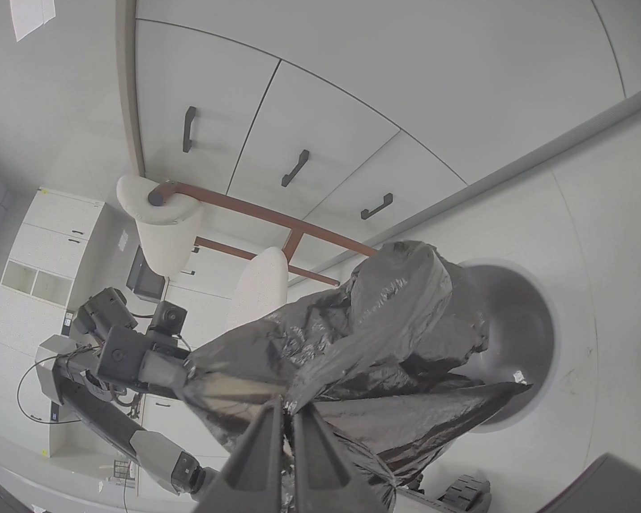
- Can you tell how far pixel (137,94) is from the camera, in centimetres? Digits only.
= 27.7
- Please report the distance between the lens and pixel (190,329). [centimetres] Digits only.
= 138.6
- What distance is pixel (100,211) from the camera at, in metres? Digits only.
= 1.383
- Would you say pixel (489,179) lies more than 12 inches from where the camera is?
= Yes
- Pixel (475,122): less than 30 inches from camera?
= Yes
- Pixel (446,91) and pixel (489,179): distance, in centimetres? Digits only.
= 29.6
